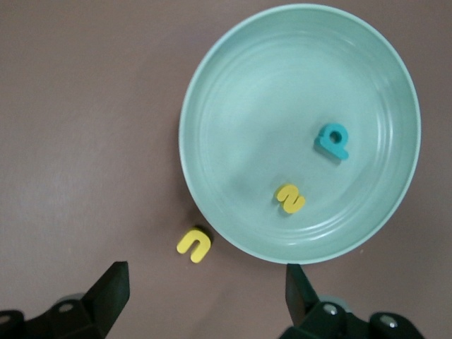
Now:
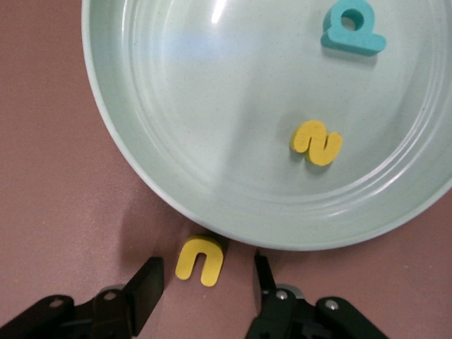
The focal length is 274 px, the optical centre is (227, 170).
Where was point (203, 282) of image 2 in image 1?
[191, 259]
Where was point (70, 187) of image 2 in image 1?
[129, 170]
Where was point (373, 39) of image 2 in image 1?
[342, 152]
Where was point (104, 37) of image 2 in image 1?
[196, 95]
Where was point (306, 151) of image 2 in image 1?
[283, 201]
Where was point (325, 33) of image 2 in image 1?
[318, 137]
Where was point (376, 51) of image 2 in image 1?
[341, 159]
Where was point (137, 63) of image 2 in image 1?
[205, 113]
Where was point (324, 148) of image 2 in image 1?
[293, 203]
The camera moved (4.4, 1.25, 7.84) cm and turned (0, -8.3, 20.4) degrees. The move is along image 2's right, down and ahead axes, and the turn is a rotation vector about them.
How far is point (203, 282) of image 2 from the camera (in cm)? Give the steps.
In image 1: (191, 259)
Lens distortion: small
With the camera's turn undone = (191, 259) rotated by (0, 8.3, -20.4) degrees = (263, 259)
Parallax in x = 263 - 203 = 60 px
Pixels from centre = 263 - 227 = 36 px
Depth = (focal length * move right - pixels from centre * move ahead) / parallax = (274 * 4.4 - 36 * 7.84) / 60 = (1205.6 - 282.24) / 60 = 923.36 / 60 = 15.4 cm
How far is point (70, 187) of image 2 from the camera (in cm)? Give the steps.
In image 1: (129, 170)
Lens distortion: small
With the camera's turn undone = (129, 170) rotated by (0, 8.3, -20.4) degrees = (177, 196)
Parallax in x = 177 - 70 = 107 px
Pixels from centre = 177 - 227 = -50 px
Depth = (focal length * move right - pixels from centre * move ahead) / parallax = (274 * 4.4 - (-50) * 7.84) / 107 = (1205.6 - (-392)) / 107 = 1597.6 / 107 = 14.9 cm
